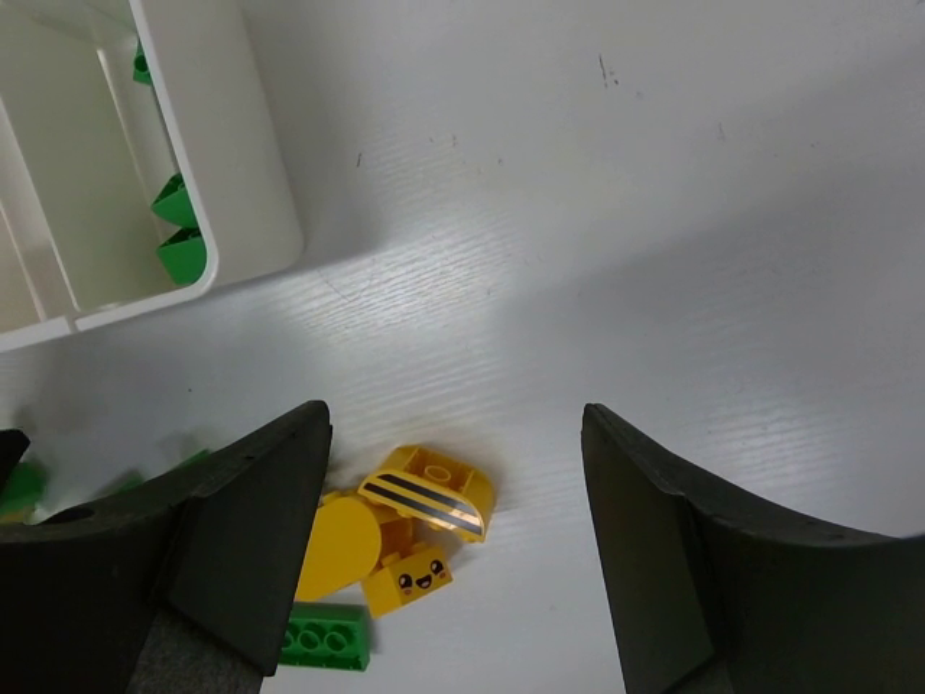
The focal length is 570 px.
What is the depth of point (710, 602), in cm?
6.8
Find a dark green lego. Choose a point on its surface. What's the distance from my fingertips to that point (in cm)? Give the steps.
Where the fingertips would meet: at (453, 415), depth ≈ 14.9 cm
Dark green lego: at (325, 635), depth ≈ 31.1 cm
Forward = object depth − fingertip depth = 31.1 − 14.9 = 16.2 cm
Right of the fingertips ≈ -7.7 cm
Down from the fingertips ≈ 14.2 cm
Total distance = √(forward² + right² + down²) = √(16.2² + (-7.7)² + 14.2²) = 22.9 cm
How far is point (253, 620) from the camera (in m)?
0.100
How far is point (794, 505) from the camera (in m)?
0.260
